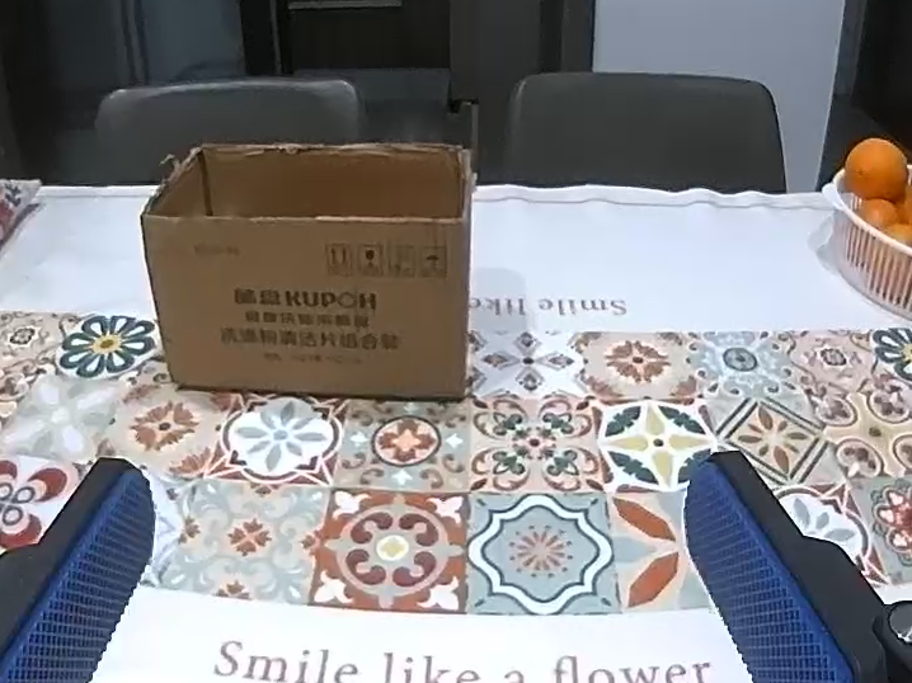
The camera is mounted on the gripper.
Q: Is a gripper opening of 56 centimeters too small to fit around the brown cardboard box seen at (x=301, y=267)?
A: No.
Q: Should the brown cardboard box seen at (x=301, y=267) be moved right or left so that it lands in the horizontal middle of the photo?
A: Right.
